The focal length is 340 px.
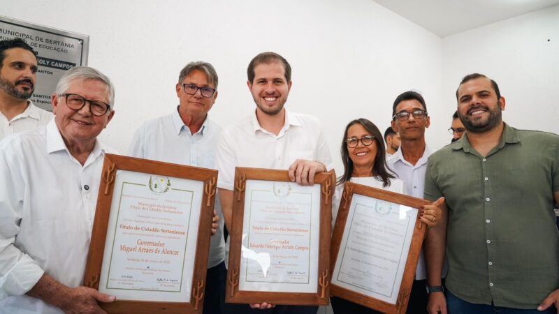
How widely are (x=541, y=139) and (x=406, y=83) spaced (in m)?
3.48

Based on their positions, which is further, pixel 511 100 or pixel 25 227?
pixel 511 100

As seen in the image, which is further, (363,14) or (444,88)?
(444,88)

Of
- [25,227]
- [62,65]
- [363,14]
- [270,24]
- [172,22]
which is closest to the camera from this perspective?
[25,227]

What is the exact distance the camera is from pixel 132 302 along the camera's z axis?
3.97ft

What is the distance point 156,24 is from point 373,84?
9.67ft

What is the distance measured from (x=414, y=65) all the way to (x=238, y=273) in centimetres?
486

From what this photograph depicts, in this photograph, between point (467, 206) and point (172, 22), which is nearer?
point (467, 206)

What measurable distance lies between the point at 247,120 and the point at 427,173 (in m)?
1.12

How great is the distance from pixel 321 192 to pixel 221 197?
0.53m

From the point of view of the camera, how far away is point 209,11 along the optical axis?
9.70 ft

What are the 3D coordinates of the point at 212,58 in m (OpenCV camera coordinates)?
(-0.59, -0.86, 2.97)

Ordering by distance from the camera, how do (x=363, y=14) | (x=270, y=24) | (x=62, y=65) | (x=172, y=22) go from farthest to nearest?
(x=363, y=14) → (x=270, y=24) → (x=172, y=22) → (x=62, y=65)

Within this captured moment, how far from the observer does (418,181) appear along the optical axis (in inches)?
86.7

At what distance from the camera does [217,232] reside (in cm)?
200

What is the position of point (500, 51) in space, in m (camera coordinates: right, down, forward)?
(3.37, -1.61, 5.14)

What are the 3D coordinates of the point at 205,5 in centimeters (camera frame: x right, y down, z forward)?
(-64, -131, 292)

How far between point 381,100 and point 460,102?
2.75 m

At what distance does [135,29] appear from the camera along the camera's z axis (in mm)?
2547

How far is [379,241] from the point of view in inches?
60.4

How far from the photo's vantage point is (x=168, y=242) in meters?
1.28

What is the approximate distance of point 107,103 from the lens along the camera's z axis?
1.38m

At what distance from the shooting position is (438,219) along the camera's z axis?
5.11ft
